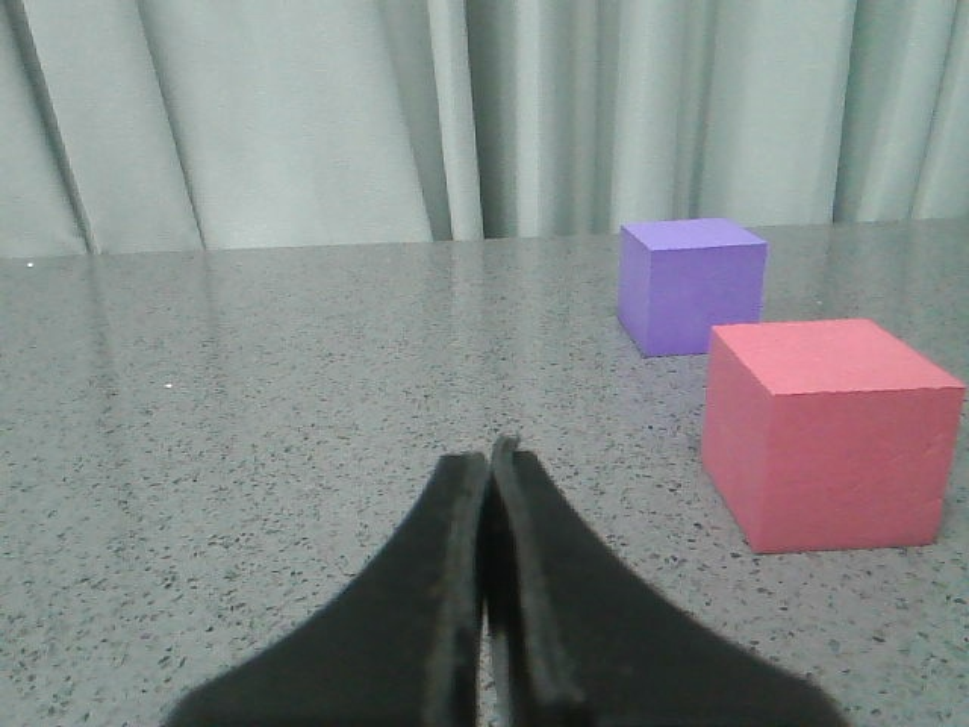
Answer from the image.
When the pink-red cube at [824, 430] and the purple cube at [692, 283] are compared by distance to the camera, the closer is the pink-red cube.
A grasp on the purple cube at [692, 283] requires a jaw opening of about 8.2 cm.
